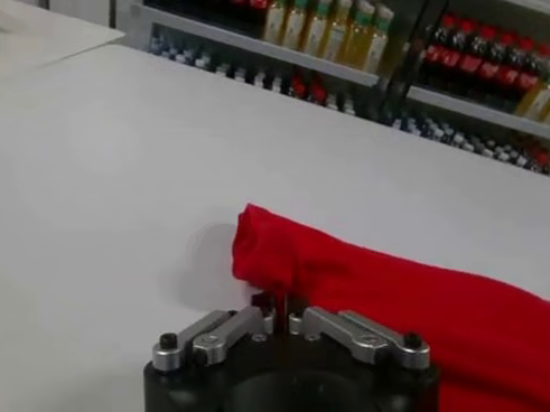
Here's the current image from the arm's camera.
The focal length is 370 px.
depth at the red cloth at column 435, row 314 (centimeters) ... 26.3
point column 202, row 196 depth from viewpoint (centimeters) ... 29.7
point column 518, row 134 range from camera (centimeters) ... 163.3
